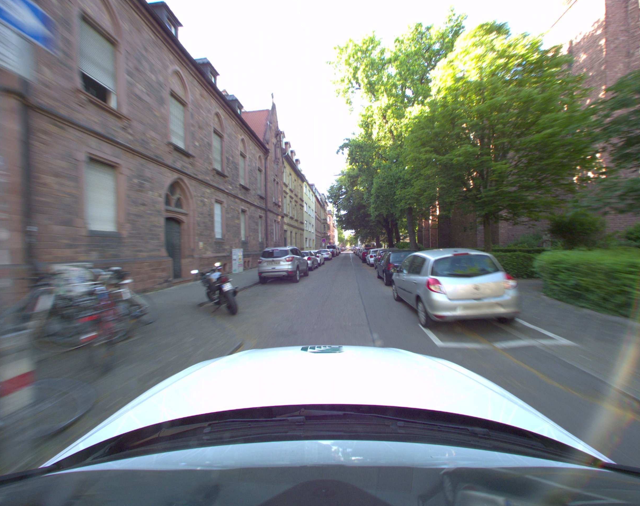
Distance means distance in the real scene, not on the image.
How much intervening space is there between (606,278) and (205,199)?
44.8ft

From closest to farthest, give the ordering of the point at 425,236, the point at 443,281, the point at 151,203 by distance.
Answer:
the point at 443,281
the point at 151,203
the point at 425,236

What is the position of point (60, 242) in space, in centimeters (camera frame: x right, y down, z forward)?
(-618, -26, 603)

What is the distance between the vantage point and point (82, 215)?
654cm

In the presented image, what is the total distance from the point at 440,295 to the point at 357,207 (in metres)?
29.7

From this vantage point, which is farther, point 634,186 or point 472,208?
point 472,208

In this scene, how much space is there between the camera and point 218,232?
13.8 meters

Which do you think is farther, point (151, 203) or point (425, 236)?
point (425, 236)

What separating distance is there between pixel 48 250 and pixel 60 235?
0.41m

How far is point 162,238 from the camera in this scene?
9.35 m

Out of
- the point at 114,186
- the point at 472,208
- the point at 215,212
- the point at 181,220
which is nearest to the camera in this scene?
the point at 114,186

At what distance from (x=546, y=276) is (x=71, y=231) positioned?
40.5 ft

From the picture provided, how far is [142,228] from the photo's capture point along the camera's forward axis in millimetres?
8502

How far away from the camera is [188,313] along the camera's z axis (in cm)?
627

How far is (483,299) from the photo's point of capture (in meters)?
4.43

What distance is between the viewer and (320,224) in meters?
60.5

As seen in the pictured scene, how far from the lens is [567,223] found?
13.4 metres

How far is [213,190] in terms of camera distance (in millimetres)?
12976

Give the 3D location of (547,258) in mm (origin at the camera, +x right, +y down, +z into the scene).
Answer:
(5980, 137, 6766)

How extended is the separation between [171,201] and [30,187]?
4951mm

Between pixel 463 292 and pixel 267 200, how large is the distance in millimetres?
18558

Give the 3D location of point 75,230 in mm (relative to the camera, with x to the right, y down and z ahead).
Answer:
(-6172, -564, 6383)

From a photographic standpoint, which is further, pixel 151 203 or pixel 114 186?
pixel 151 203
